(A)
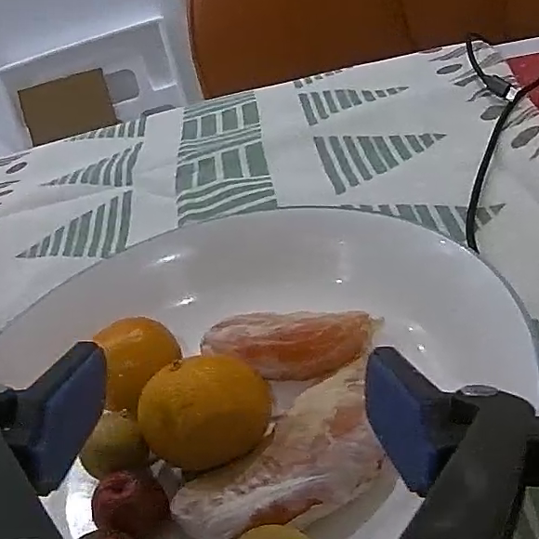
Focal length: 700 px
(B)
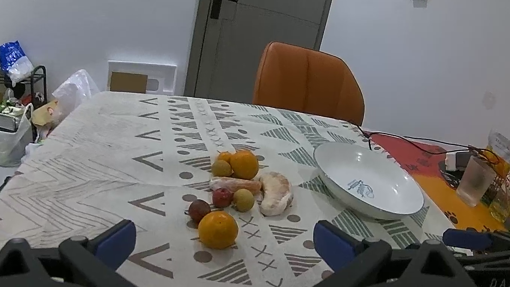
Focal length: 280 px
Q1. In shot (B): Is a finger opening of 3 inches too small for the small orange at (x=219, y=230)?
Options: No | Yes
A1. No

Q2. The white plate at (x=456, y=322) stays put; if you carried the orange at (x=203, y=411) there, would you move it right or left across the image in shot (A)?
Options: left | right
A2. right

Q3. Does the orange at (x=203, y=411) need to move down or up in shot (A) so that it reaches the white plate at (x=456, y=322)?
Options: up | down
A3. up

